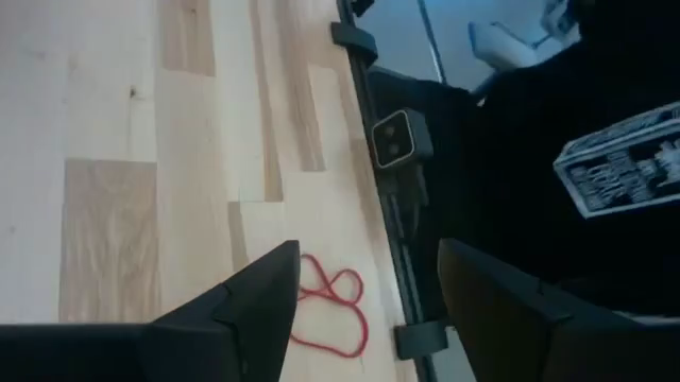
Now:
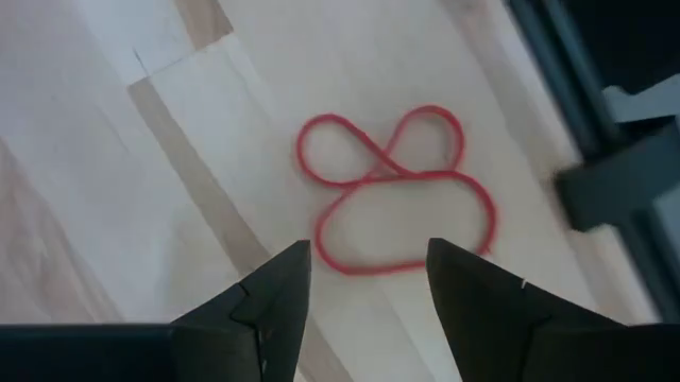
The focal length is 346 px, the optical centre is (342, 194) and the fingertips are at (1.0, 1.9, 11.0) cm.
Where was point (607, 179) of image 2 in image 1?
[415, 334]
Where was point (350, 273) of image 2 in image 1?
[296, 342]
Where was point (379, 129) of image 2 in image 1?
[329, 271]
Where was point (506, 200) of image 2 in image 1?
[372, 329]
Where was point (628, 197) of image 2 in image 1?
[422, 347]
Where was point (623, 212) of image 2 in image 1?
[419, 354]
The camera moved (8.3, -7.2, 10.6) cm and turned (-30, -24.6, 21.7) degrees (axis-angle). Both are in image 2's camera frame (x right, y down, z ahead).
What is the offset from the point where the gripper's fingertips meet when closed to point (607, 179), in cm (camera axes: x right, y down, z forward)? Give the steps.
In image 1: (415, 334)
Lens distortion: small
With the camera's turn undone = (415, 334) rotated by (30, 24.6, -21.7) degrees = (611, 81)
Disparity in y = 81 - 179 = -98 px
Pixels from centre = 81 - 194 = -113 px
Depth = (focal length * move down - pixels from centre * move ahead) / disparity = (346 * (-7.2) - (-113) * 10.6) / (-98) = (-2491.2 - (-1197.8)) / (-98) = -1293.4 / (-98) = 13.2 cm
Right of the camera ≈ 10.3 cm
Down from the camera ≈ -0.6 cm
Offset = (right, down, depth) - fingertips = (10.3, -0.6, 13.2) - (1.0, 1.9, 11.0) = (9.3, -2.5, 2.2) cm
If I closed now, would that point be between the fingertips? no
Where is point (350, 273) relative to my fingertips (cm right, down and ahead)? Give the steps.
In image 1: (296, 342)
Lens distortion: small
With the camera's turn undone = (296, 342) rotated by (30, 24.6, -21.7) degrees = (469, 134)
Disparity in y = 134 - 273 = -139 px
Pixels from centre = 134 - 194 = -60 px
Depth = (focal length * move down - pixels from centre * move ahead) / disparity = (346 * (-7.2) - (-60) * 10.6) / (-139) = (-2491.2 - (-636)) / (-139) = -1855.2 / (-139) = 13.3 cm
Right of the camera = (x - centre x) * depth / focal length = (350 - 342) * 13.3 / 346 = 0.3 cm
Down from the camera = (y - centre y) * depth / focal length = (273 - 194) * 13.3 / 346 = 3.0 cm
Offset = (right, down, depth) - fingertips = (0.3, 3.0, 13.3) - (1.0, 1.9, 11.0) = (-0.7, 1.1, 2.3) cm
If I closed now, would that point be between the fingertips? no
